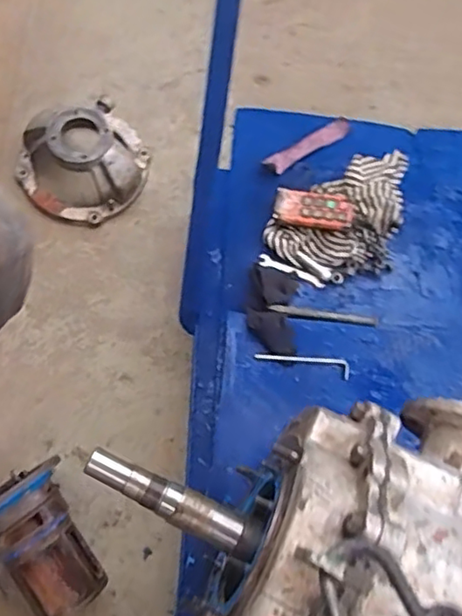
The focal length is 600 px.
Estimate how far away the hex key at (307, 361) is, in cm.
118.3
